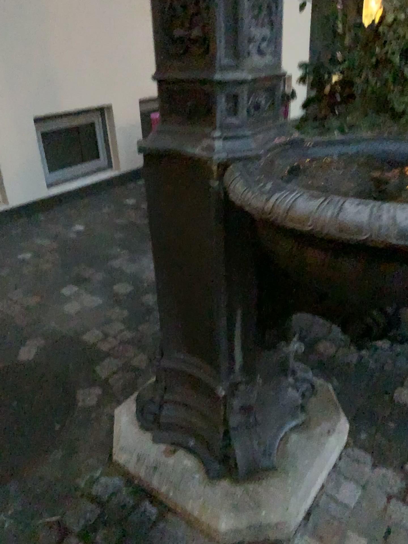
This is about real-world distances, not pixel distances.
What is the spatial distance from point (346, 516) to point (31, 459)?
1013mm

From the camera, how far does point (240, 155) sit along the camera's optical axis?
97 centimetres

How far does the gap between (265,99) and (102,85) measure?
2.97 m

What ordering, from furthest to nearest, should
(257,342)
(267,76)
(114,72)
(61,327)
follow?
(114,72) > (61,327) > (257,342) > (267,76)

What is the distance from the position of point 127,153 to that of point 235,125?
10.8 ft

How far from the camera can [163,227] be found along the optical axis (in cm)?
118

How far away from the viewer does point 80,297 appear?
2.34 metres

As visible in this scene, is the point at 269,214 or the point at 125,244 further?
the point at 125,244

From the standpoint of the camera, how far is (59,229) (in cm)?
309

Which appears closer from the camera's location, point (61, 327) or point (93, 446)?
point (93, 446)

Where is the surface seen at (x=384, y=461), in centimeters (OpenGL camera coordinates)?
(61, -65, -150)

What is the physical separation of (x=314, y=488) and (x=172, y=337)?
0.62 m

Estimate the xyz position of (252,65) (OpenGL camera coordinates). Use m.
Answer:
(0.11, 0.45, -1.01)

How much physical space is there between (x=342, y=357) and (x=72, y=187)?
267 cm

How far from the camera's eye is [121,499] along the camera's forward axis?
136 cm

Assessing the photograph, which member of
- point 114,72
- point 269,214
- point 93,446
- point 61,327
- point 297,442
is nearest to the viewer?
point 269,214

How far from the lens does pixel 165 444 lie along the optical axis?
4.68 ft

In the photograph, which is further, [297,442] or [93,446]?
[93,446]

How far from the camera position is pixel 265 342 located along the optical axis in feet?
4.23

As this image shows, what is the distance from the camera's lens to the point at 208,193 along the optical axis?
105 centimetres

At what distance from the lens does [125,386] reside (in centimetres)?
178

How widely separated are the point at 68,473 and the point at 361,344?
1013 mm

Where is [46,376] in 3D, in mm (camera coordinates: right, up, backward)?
(-645, -454, -1858)
